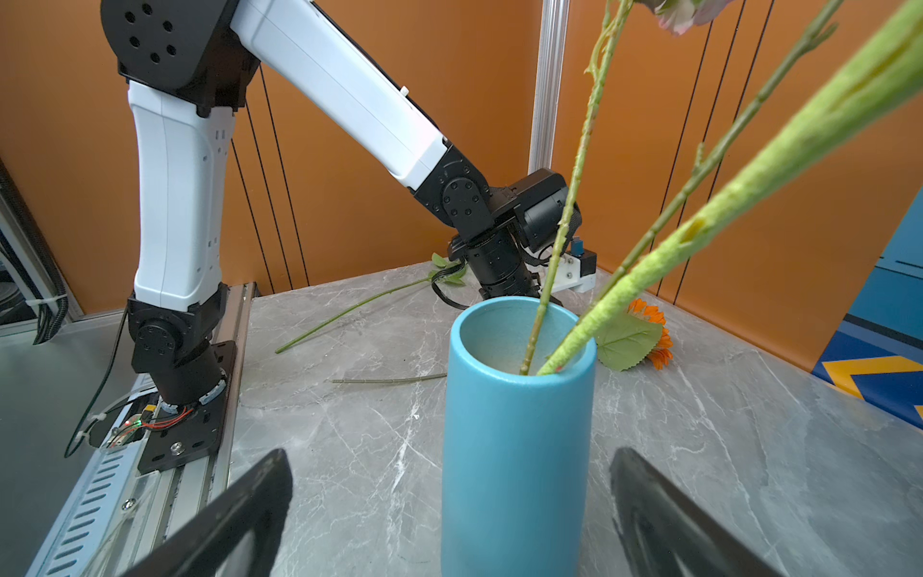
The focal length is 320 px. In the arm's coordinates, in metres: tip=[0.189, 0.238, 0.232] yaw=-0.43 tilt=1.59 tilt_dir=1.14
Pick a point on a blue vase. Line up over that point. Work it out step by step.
Blue vase: at (517, 421)
Going straight down, the gripper lands: below the picture
Offset right in the picture: about 0.030 m
Offset up in the picture: about 0.037 m
Picture right, in the arm's axes = (cos(yaw), sin(yaw)) = (cos(-0.43), sin(-0.43)) = (0.909, -0.417)
Picture up, in the arm's axes = (-sin(yaw), cos(yaw)) = (0.417, 0.909)
Move = offset right * picture right + offset up * picture up = 0.030 * (0.909, -0.417) + 0.037 * (0.417, 0.909) = (0.043, 0.021) m
New position = tip + move = (0.189, 0.238) + (0.043, 0.021) = (0.232, 0.259) m
Length of the move = sqrt(0.043^2 + 0.021^2) = 0.048 m
Lined up already (within 0.02 m)? 0.048 >= 0.02, so no
